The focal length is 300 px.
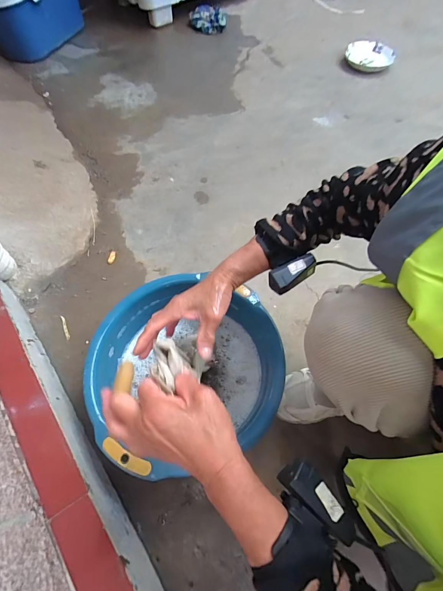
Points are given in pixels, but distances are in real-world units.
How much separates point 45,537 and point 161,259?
1.840ft

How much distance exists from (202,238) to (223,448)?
61.0 cm

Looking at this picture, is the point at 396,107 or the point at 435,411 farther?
the point at 396,107

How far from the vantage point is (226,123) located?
1.025 meters

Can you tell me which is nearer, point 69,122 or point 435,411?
point 435,411

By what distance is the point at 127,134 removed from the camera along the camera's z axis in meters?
1.014

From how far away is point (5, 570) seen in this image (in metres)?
0.310

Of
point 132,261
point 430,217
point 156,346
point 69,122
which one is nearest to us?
point 430,217

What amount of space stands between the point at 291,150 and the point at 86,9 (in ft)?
4.431

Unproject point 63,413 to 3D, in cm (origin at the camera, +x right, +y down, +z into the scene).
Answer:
(-27.7, 20.8, 52.8)

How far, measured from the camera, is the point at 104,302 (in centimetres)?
71.1

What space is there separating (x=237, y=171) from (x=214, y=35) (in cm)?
86.6

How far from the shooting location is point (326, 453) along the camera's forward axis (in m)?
0.572

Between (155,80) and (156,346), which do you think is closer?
(156,346)

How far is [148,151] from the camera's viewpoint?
0.969m

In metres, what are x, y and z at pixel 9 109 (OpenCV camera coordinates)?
(-0.735, -0.644, 1.041)

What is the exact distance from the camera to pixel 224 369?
584 millimetres

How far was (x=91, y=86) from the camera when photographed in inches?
45.96

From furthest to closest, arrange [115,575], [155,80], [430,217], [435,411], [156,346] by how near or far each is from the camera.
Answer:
[155,80], [115,575], [156,346], [435,411], [430,217]

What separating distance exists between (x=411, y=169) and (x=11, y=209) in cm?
86.2

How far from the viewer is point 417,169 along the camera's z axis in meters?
0.271

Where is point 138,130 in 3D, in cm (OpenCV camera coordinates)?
(-28.6, -56.8, 103.1)

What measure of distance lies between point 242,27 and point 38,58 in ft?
2.941
